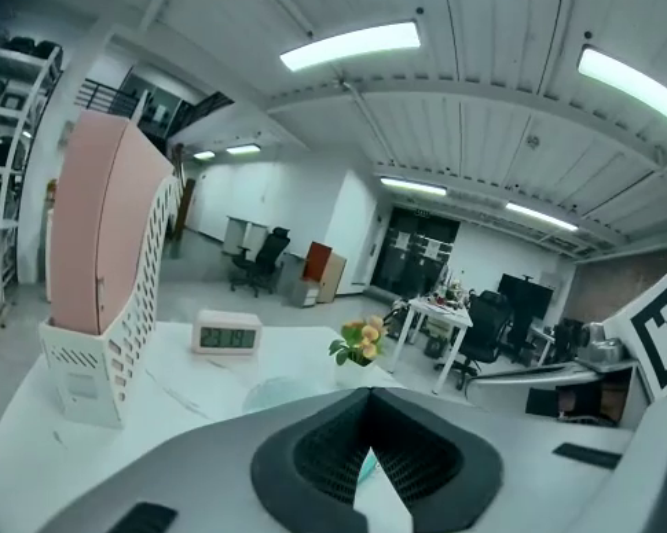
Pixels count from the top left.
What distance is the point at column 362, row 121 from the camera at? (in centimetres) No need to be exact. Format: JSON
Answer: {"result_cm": 259}
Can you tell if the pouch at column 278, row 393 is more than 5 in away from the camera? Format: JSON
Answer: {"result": true}
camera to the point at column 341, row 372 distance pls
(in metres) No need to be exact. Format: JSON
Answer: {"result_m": 0.38}
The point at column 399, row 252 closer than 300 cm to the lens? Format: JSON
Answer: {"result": false}
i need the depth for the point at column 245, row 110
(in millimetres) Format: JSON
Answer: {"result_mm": 2770}
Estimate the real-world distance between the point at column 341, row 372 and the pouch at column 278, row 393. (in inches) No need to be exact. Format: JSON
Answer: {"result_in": 7}
